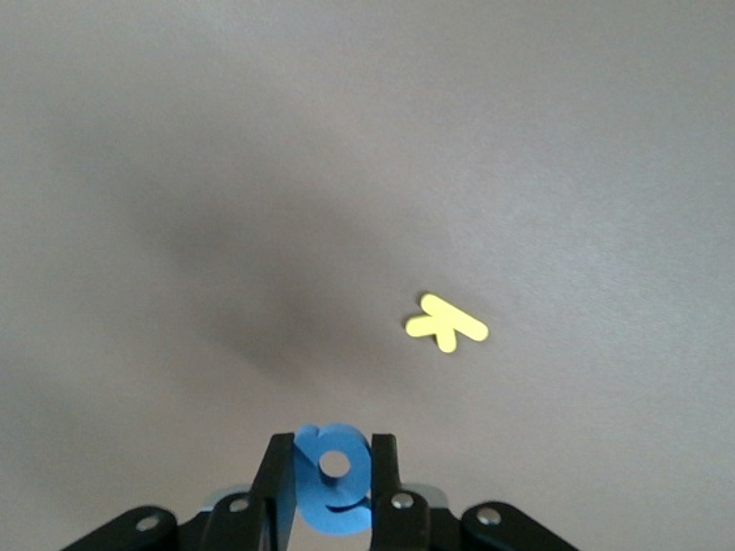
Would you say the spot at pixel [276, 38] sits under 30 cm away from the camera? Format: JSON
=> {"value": true}
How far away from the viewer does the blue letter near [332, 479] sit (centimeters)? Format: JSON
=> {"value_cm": 15.5}
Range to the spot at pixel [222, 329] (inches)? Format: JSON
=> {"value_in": 9.9}
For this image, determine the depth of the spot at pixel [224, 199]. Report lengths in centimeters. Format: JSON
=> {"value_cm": 24.4}
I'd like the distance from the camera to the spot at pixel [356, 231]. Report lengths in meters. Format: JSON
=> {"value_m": 0.241}
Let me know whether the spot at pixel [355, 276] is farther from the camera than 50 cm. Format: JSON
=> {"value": false}
